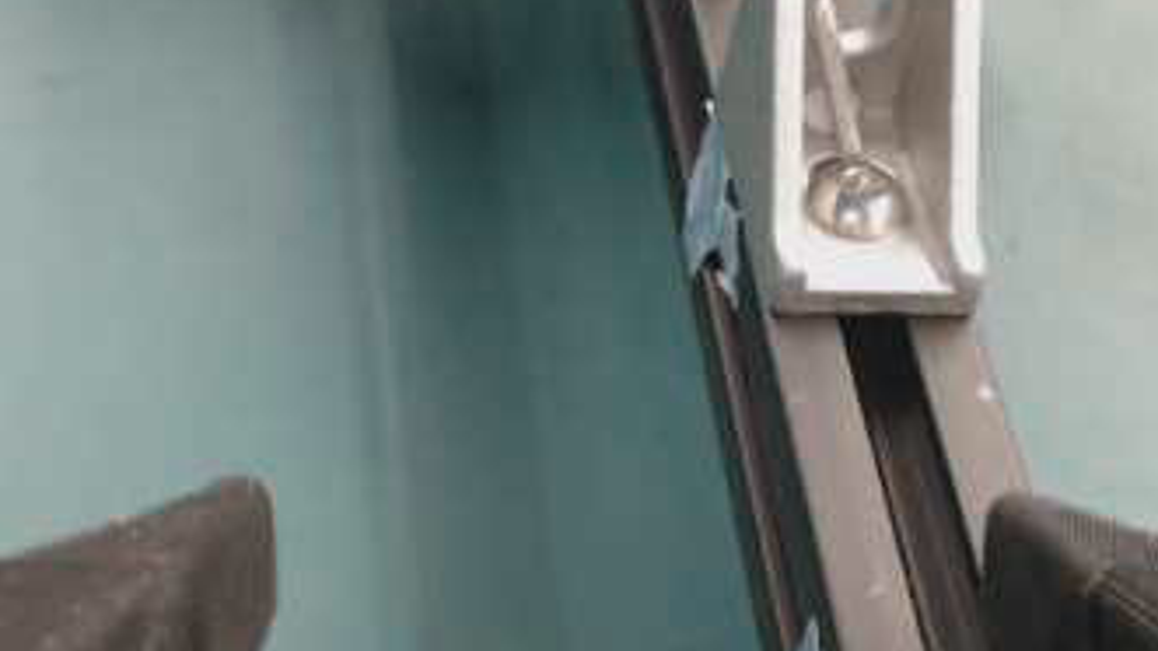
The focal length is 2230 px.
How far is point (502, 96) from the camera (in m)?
0.264
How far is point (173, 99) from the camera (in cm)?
25.5
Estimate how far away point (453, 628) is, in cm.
21.0
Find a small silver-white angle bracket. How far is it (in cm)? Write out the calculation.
Position in the image: (869, 92)
Edge pixels: (719, 87), (981, 92)
Apparent size = √((981 - 719)² + (92 - 87)²) = 262 px
Actual size ≈ 2.4 cm
Depth = focal length × actual size / apparent size = 2230 × 2.4 / 262 = 20.4 cm
